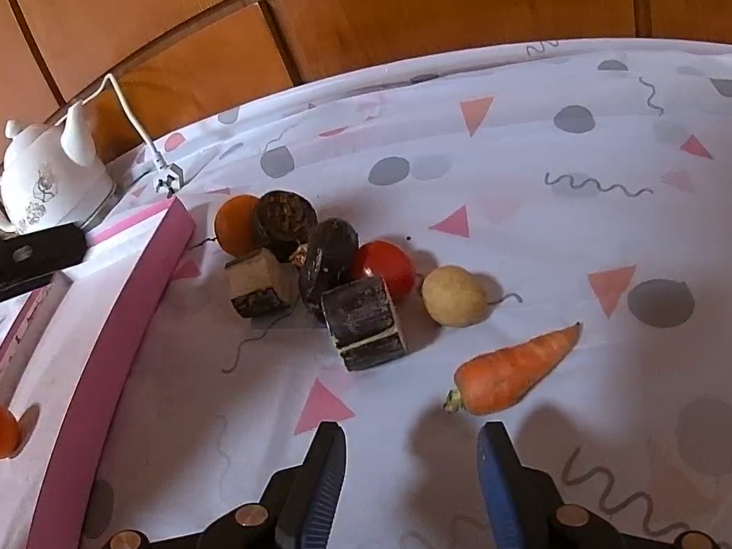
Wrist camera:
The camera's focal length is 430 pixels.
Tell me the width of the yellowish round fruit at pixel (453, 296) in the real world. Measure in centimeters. about 2.7 centimeters
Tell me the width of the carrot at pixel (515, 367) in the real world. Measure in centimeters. about 1.8 centimeters
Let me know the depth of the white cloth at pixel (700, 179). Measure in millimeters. about 213 millimeters
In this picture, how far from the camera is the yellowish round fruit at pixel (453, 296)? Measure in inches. about 6.9 inches
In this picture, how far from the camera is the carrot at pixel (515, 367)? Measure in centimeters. about 14.9 centimeters
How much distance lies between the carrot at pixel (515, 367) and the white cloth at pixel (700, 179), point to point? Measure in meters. about 0.188 meters
